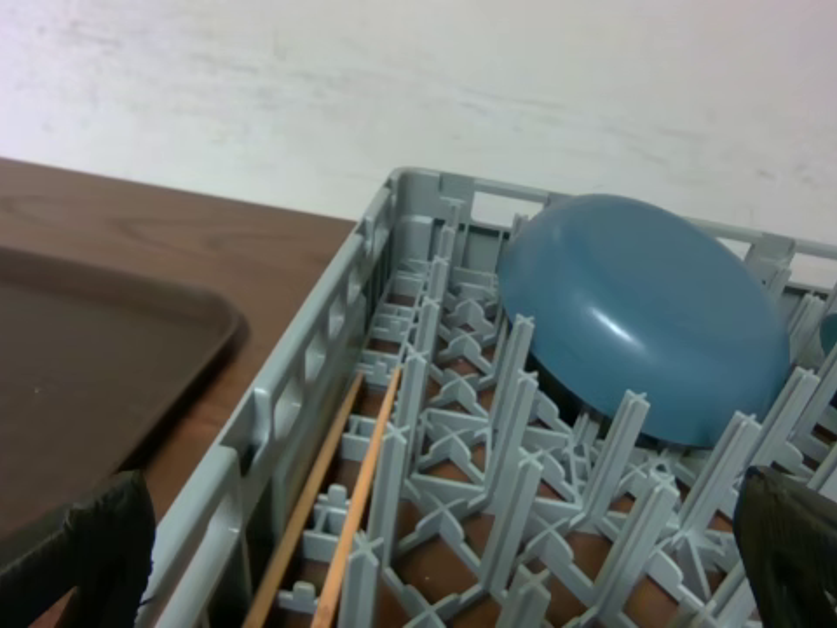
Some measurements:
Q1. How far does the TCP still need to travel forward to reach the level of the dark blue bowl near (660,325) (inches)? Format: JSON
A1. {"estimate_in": 8}

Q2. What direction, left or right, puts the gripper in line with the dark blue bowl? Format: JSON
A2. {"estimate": "right"}

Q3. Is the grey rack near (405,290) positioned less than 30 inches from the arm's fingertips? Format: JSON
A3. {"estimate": true}

